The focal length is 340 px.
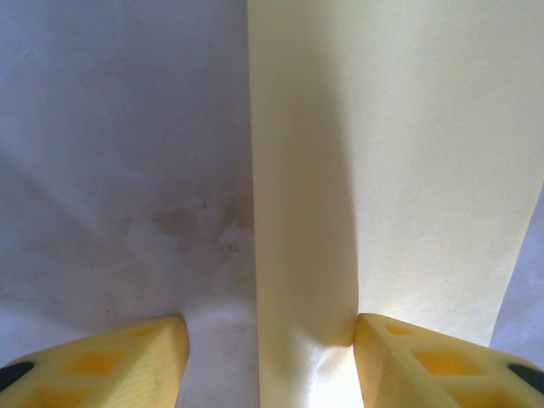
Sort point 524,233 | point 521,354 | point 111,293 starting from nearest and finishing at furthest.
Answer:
point 111,293 < point 524,233 < point 521,354

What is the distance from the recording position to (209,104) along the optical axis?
70 mm

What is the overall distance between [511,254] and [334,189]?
0.233ft

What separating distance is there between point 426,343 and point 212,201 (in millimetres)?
57

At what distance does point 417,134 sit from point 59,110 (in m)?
0.08

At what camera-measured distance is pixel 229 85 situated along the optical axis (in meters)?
0.07

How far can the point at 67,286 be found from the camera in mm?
78

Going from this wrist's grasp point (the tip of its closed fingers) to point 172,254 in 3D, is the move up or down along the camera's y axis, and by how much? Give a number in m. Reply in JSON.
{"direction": "up", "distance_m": 0.023}

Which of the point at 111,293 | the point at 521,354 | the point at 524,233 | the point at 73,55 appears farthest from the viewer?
the point at 521,354

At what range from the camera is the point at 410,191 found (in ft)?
0.29

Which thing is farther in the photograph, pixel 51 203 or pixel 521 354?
pixel 521 354

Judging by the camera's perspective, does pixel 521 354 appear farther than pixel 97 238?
Yes

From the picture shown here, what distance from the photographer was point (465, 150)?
89 millimetres

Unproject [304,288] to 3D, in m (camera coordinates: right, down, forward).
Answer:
(0.011, 0.022, 0.092)

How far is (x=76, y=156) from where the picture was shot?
2.67 inches

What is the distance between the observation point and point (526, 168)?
0.10 m

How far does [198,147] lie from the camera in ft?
0.24

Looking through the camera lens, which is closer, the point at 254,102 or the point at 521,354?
the point at 254,102

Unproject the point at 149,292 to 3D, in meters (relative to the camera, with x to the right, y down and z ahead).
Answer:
(-0.029, 0.022, 0.084)

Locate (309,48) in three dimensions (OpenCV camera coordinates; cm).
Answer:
(0.9, -3.3, 7.0)

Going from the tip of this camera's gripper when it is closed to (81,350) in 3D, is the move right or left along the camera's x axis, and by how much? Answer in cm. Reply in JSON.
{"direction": "left", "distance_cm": 4.0}

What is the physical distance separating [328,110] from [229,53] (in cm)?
2.5

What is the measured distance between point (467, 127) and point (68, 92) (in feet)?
0.31

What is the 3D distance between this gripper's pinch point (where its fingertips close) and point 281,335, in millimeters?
5

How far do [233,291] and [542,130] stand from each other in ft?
0.32

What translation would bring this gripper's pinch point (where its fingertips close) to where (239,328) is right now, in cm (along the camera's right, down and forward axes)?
(-0.8, 0.0, 0.1)

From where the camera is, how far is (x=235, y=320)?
0.09 m
